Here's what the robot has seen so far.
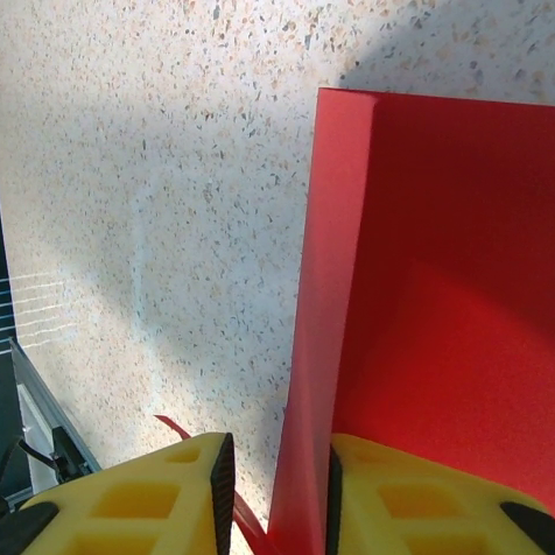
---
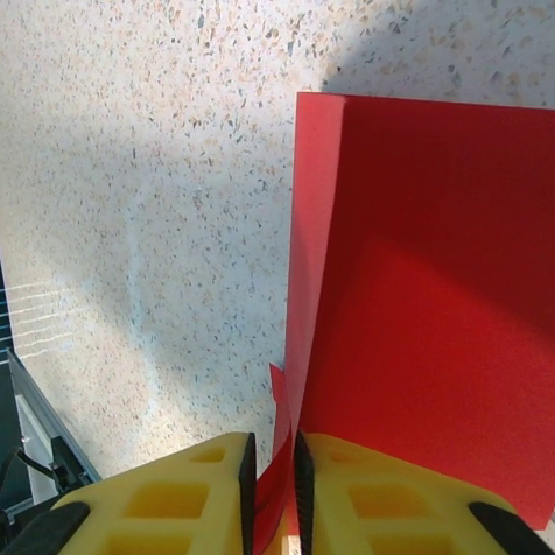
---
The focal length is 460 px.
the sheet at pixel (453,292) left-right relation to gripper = right
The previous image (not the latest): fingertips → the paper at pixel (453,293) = 2.2in
